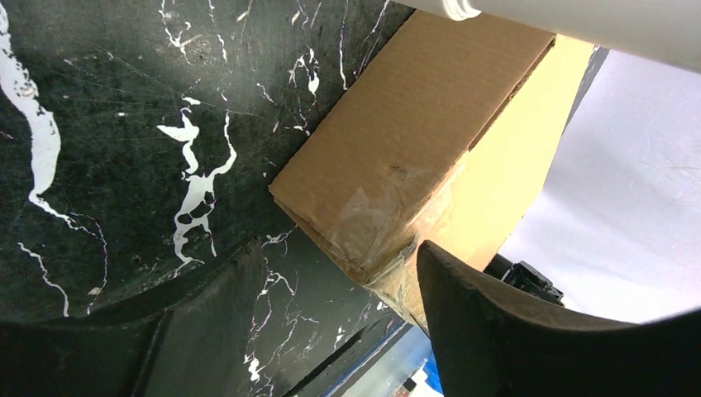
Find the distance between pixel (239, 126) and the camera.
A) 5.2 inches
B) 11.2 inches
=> A) 5.2 inches
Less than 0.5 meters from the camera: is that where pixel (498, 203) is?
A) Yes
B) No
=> A) Yes
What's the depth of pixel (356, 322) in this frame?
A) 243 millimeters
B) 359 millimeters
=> B) 359 millimeters
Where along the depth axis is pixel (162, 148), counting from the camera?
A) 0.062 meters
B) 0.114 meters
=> B) 0.114 meters
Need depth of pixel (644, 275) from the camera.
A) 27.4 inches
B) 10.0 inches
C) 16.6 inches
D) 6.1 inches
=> A) 27.4 inches
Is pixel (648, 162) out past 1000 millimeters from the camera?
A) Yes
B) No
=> B) No
